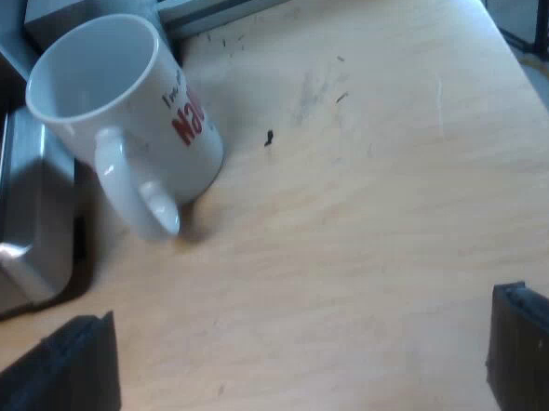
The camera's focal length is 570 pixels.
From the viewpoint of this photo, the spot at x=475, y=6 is 15 inches away.
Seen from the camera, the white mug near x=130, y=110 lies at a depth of 12 inches.
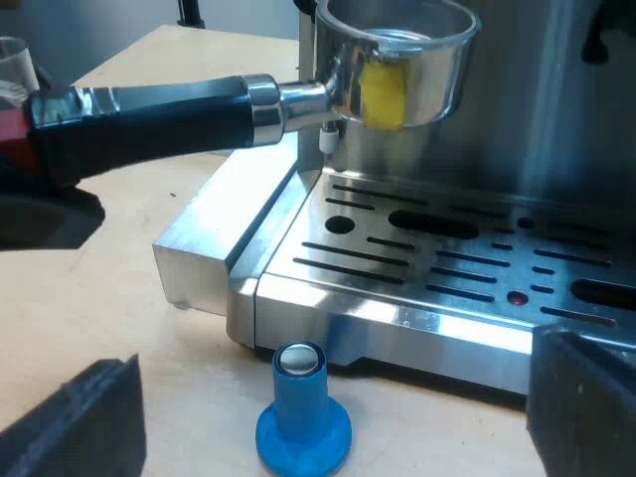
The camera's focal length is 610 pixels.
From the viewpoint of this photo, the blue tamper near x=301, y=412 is 11 inches away.
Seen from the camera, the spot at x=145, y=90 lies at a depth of 8 inches.
